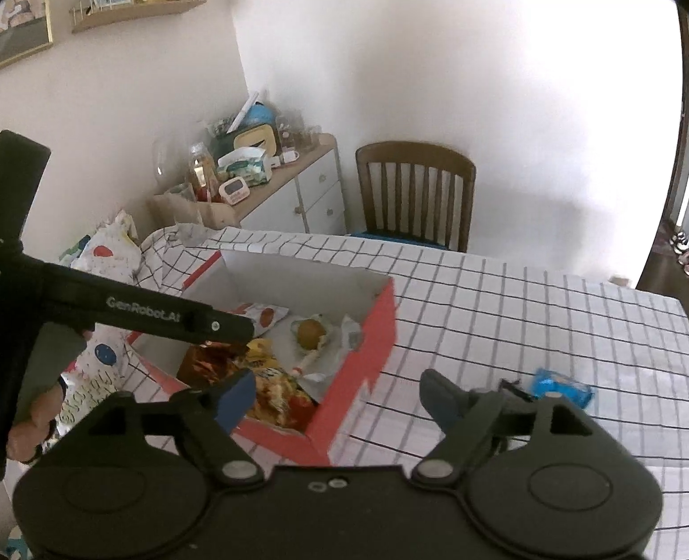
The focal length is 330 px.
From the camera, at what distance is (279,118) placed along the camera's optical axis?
1.108 metres

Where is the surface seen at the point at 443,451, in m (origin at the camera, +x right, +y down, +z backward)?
(0.021, 0.036, -0.060)

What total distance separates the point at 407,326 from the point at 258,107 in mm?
1023

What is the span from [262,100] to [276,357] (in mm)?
1112

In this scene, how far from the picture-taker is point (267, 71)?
1.060m

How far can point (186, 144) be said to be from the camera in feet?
2.628

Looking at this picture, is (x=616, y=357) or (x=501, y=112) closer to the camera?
(x=616, y=357)

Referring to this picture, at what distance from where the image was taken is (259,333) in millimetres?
454

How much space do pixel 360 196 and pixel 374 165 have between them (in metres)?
0.152

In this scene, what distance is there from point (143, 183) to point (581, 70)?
1.361 meters

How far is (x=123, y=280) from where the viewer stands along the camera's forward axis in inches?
21.81

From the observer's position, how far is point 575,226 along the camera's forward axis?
0.976 metres

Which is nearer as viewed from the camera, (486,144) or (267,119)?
(486,144)

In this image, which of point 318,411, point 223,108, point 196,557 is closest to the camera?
point 196,557

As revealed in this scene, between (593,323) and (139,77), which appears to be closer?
(593,323)

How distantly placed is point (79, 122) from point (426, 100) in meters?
1.031

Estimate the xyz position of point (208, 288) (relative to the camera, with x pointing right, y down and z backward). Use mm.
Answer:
(-202, 11, -464)

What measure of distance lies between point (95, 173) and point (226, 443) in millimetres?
936

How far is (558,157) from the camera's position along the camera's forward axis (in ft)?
2.851

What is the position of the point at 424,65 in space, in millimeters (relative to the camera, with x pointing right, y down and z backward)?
(255, -684, -874)

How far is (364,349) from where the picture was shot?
324 mm

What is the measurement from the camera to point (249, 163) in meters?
0.867

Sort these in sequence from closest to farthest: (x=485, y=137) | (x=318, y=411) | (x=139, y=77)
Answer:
(x=318, y=411)
(x=139, y=77)
(x=485, y=137)
